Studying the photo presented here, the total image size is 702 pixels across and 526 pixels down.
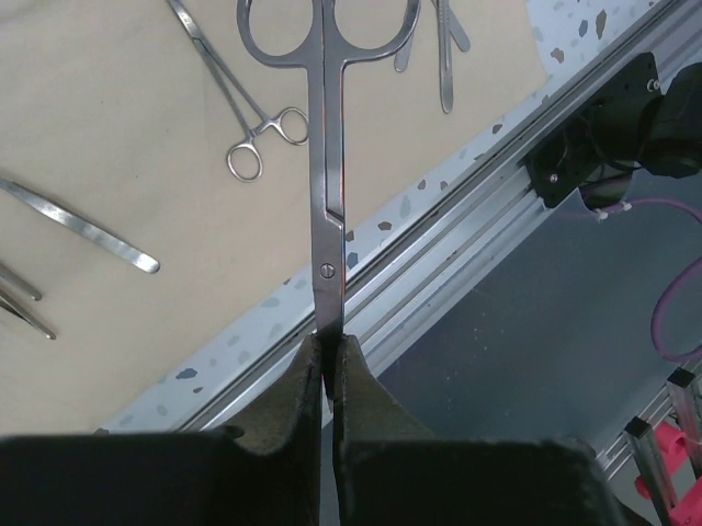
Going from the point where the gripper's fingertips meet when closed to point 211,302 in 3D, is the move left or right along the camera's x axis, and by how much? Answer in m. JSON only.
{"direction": "left", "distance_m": 0.107}

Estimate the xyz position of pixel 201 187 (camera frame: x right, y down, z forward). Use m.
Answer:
(-0.113, -0.057, 0.308)

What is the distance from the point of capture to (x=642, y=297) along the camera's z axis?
595 millimetres

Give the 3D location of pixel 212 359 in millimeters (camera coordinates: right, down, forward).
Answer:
(-119, 77, 349)

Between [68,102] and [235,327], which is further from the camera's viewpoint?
[235,327]

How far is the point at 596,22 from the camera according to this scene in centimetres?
43.1

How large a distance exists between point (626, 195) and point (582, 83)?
16.1 centimetres

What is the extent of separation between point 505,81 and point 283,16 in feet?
0.705

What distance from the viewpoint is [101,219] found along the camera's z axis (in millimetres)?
286

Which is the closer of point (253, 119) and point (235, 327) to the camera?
point (253, 119)

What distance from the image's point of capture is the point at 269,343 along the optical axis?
1.209ft

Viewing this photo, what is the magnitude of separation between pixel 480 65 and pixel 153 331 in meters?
0.357

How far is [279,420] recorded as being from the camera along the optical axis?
3.00 inches

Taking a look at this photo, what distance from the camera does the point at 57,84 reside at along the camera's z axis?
10.09 inches

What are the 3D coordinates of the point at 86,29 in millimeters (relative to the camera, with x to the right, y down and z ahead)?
(-164, -143, 255)

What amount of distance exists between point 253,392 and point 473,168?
292 mm

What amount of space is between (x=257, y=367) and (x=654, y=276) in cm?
55.5

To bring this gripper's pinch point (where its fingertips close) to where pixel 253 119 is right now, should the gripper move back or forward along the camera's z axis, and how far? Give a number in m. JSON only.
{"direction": "forward", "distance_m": 0.163}

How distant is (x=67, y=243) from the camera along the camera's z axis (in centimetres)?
28.0

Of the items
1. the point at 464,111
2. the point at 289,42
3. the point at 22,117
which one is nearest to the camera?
the point at 22,117

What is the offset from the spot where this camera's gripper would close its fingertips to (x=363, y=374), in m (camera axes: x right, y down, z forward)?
(0.009, 0.001, -0.046)

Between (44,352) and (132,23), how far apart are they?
22.6 cm

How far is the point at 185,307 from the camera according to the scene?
326 mm

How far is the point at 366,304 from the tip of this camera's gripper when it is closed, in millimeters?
252

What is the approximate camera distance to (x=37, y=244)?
274mm

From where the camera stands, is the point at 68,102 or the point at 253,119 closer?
the point at 68,102

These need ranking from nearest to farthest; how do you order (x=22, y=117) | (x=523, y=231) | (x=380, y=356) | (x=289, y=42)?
(x=22, y=117) → (x=289, y=42) → (x=380, y=356) → (x=523, y=231)
